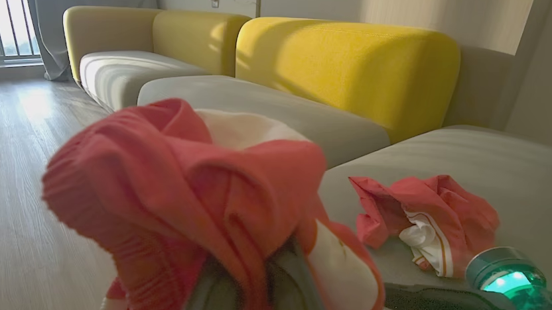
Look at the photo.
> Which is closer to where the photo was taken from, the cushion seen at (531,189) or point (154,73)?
Closer: the cushion seen at (531,189)
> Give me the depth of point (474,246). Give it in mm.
455 millimeters.
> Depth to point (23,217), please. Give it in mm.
That's 1065 millimeters.
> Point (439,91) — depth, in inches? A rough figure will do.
Depth: 47 inches.
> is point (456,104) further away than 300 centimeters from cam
No.
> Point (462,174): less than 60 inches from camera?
Yes.
